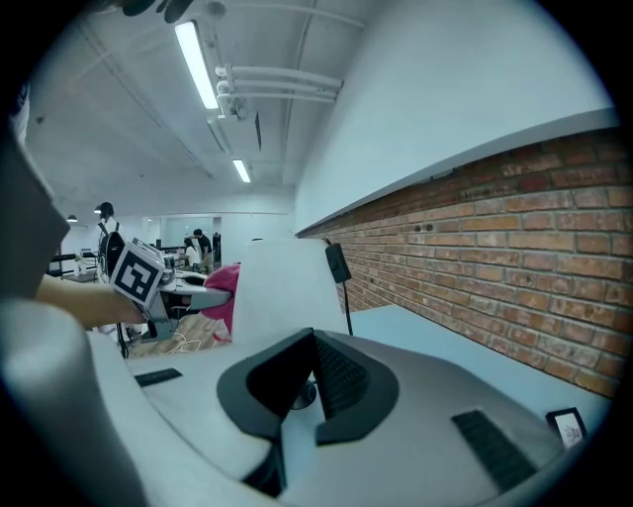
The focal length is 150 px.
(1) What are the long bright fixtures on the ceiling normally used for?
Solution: Lighting the room
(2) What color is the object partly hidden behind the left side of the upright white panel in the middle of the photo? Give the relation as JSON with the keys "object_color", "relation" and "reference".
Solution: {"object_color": "pink", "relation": "next to", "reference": "upright white panel"}
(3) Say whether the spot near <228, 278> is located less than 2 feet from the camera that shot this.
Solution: Yes.
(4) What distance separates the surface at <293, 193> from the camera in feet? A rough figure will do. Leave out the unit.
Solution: 14
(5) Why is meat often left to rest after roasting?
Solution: Resting lets the juices settle back into the meat, so less runs out when it is cut.
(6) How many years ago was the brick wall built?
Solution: The photo doesn't show when the brick wall was built, so I can't tell.
